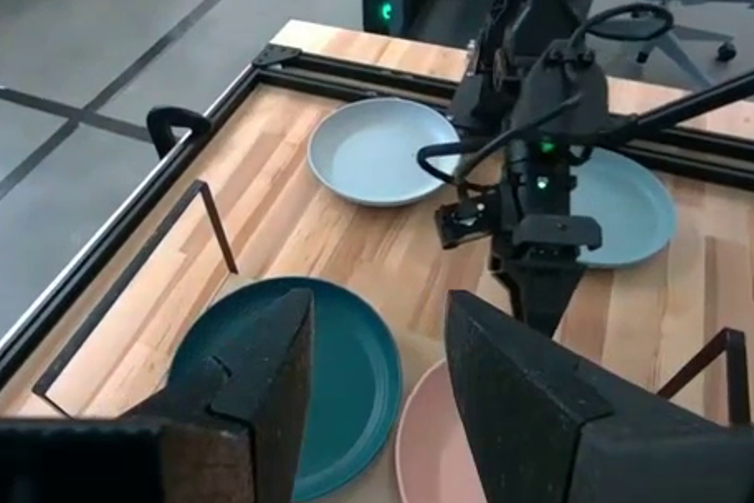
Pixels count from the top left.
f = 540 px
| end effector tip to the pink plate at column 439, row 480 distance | 367 millimeters |
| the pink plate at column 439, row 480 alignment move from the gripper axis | right: 69 millimeters / down: 280 millimeters |
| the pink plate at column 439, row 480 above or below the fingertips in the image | below |
